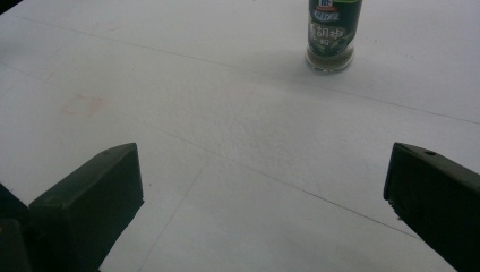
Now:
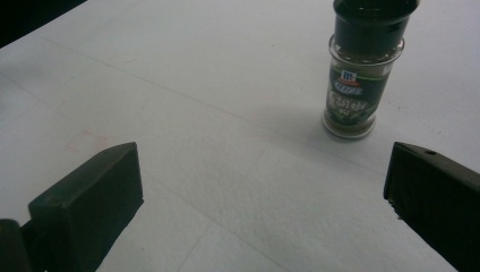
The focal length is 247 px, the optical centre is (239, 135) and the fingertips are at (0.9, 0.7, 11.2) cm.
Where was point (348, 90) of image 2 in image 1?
[326, 17]
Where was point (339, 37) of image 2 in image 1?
out of view
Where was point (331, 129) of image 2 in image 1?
[314, 64]
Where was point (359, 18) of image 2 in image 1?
out of view
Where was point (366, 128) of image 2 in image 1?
[346, 59]
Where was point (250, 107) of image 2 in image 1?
[238, 55]
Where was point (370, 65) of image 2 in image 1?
out of view
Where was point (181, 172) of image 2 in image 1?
[178, 118]
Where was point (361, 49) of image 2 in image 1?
out of view
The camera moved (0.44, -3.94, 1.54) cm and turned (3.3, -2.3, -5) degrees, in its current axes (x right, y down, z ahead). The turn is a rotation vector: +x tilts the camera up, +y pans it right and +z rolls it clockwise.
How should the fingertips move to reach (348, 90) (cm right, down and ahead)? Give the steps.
Match in image 1: (326, 17)
Lens distortion: small
Without the rotation = (326, 17) rotated by (-3.3, 2.3, 5) degrees = (344, 41)
Shift in y = 41 - 90 = -49 px
Pixels from centre = 41 - 135 = -94 px
Depth = (focal length · move down - pixels from centre · move ahead) / shift = (247 · (-3.94) - (-94) · 1.54) / (-49) = (-973.18 - (-144.76)) / (-49) = -828.42 / (-49) = 16.9 cm
Right of the camera = (x - centre x) · depth / focal length = (348 - 239) · 16.9 / 247 = 7.5 cm
Down from the camera = (y - centre y) · depth / focal length = (90 - 135) · 16.9 / 247 = -3.1 cm
From the fingertips = (right, down, depth) - fingertips = (7.5, -3.1, 16.9) - (0.9, 0.7, 11.2) = (6.6, -3.8, 5.7) cm
Between the fingers? no
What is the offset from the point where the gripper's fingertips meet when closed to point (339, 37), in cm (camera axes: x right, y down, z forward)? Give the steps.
Match in image 1: out of view, so can't triangulate
Estimated depth ≈ 14.7 cm
Right of the camera = (x - centre x) · depth / focal length = (339 - 239) · 14.7 / 247 = 6.0 cm
Down from the camera = (y - centre y) · depth / focal length = (37 - 135) · 14.7 / 247 = -5.8 cm
From the fingertips = (right, down, depth) - fingertips = (6.0, -5.8, 14.7) - (0.9, 0.7, 11.2) = (5.1, -6.5, 3.5) cm
Between the fingers? no
